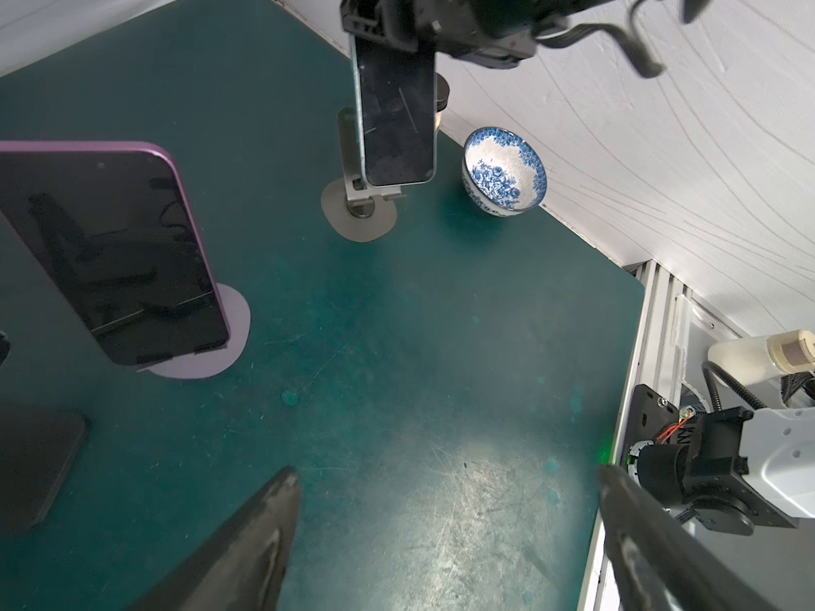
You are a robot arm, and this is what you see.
| the purple-edged phone at 92,202 in-plane gripper correction | Left by 17.5 cm, then up by 4.9 cm. |
| range to the lilac round stand at 207,363 | 29.6 cm. |
| the lilac round stand at 207,363 left-right relation to gripper | Left. |
| fingertips to the purple-edged phone at 92,202 along approach axis | 11.1 cm. |
